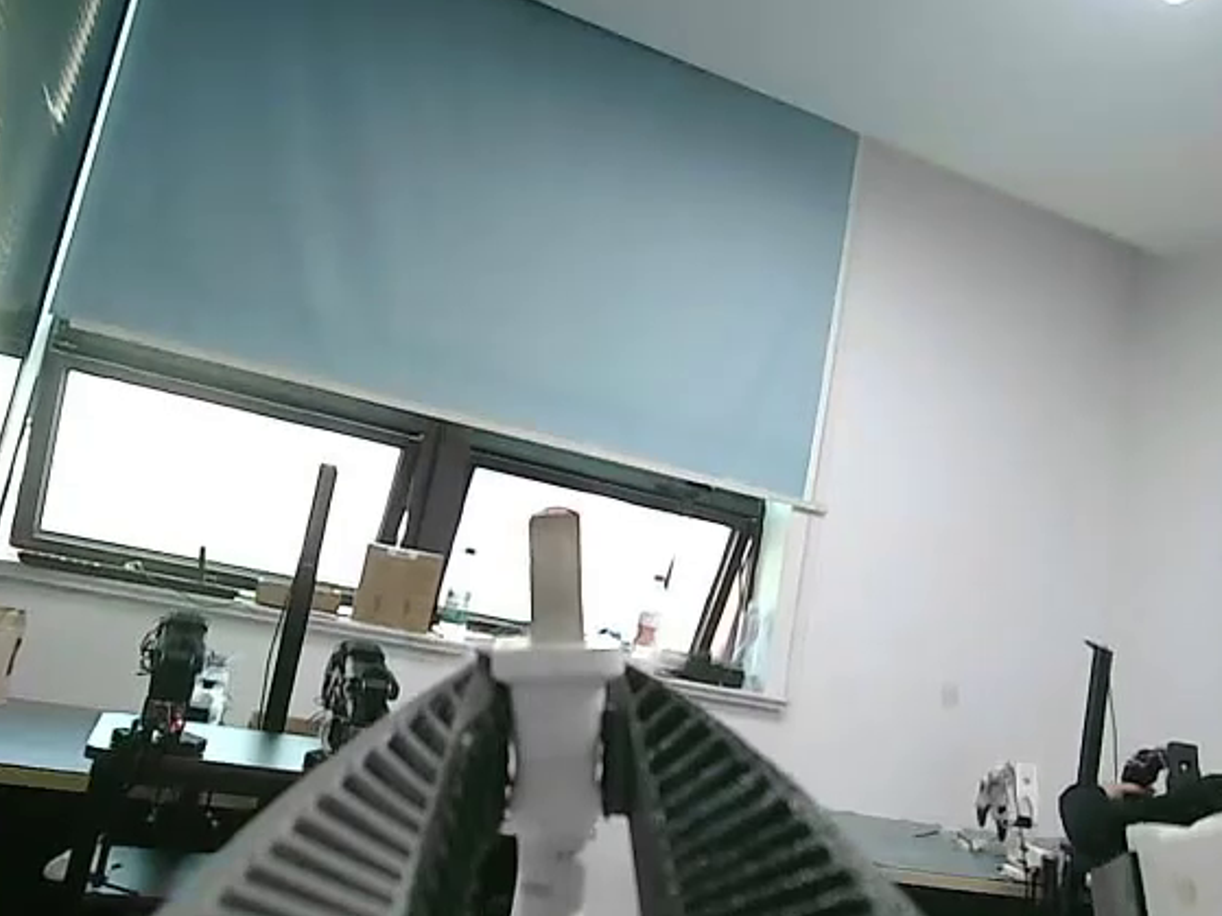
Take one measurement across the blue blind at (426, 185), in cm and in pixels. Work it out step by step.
Actual size ≈ 170.7 cm
Endpoints: (112, 109), (837, 285)
Apparent size = √((837 - 112)² + (285 - 109)²) = 746 px
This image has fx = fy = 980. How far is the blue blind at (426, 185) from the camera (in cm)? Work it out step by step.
Depth = focal length × actual size / apparent size = 980 × 170.7 / 746 = 224.2 cm
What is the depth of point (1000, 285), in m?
2.87
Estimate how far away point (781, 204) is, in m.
2.51
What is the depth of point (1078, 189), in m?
2.75
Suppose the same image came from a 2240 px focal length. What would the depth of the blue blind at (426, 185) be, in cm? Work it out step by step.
Depth = focal length × actual size / apparent size = 2240 × 170.7 / 746 = 512.6 cm
